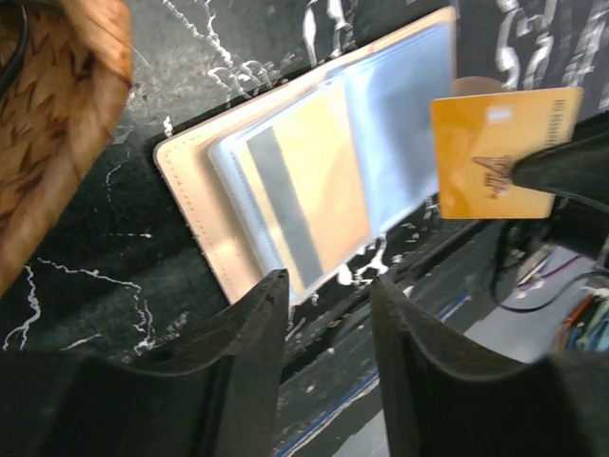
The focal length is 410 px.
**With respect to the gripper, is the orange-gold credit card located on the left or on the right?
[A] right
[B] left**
A

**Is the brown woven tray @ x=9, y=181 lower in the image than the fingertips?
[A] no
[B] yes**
A

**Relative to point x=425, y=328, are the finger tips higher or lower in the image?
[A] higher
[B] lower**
A

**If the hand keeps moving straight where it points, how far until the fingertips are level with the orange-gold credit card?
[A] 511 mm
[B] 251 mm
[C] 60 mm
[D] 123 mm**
C

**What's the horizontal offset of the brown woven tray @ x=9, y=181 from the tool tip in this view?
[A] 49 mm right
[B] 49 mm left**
B

